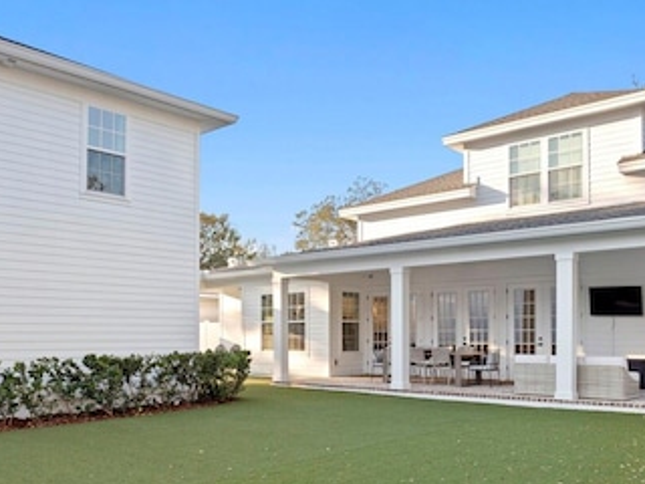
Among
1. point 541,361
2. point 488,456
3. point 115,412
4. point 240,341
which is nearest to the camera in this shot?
point 488,456

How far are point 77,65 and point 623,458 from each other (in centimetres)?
943

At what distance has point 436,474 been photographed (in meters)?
5.78

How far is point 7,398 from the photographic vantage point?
8.55 m

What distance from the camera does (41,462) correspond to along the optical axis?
6141 millimetres

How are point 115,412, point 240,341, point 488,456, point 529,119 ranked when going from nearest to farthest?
point 488,456 < point 115,412 < point 529,119 < point 240,341

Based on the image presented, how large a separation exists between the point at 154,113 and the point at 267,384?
707cm

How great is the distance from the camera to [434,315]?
51.6ft

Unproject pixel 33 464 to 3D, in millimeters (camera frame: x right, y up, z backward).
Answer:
(-2945, -2266, -6042)

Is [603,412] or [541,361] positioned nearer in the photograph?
[603,412]

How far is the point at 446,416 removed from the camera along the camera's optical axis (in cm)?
959

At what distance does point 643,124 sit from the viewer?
14.2 meters

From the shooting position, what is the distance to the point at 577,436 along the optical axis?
7.86 metres

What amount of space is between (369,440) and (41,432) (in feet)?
14.4

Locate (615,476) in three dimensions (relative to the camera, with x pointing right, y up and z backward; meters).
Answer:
(2.69, -2.17, -5.80)

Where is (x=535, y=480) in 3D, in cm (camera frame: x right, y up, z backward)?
(190, -215, -560)

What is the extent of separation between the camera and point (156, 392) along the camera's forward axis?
10.7 m

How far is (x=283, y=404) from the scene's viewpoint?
1109 cm

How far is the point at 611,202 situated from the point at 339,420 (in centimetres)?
842

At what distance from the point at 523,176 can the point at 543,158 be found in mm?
574

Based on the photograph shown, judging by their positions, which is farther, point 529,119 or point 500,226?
point 529,119

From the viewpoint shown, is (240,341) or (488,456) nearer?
(488,456)

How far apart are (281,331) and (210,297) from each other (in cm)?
723
